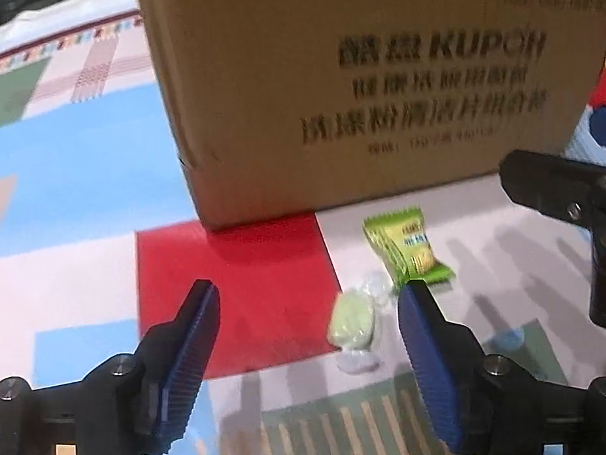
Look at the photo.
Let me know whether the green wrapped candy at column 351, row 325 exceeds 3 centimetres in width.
no

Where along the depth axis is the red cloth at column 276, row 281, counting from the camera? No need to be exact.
The red cloth at column 276, row 281 lies at roughly 18 centimetres from the camera.

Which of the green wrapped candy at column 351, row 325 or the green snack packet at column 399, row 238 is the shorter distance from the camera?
Of the green wrapped candy at column 351, row 325 and the green snack packet at column 399, row 238, the one in front from the camera's view is the green wrapped candy.

